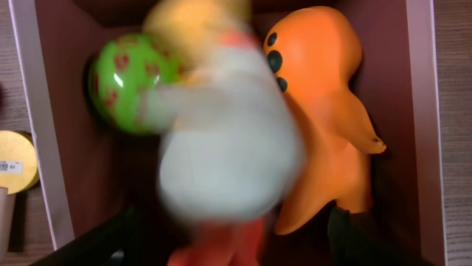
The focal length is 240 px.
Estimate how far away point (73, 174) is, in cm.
12.1
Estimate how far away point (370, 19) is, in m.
0.149
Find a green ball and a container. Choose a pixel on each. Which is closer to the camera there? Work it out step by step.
Green ball: pixel (118, 92), depth ≈ 13.0 cm
Container: pixel (33, 133), depth ≈ 10.7 cm
Comparison: 10.7 < 13.0
Closer: container
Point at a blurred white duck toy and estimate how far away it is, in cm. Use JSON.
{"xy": [221, 148], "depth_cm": 11.4}
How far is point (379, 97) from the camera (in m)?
0.152
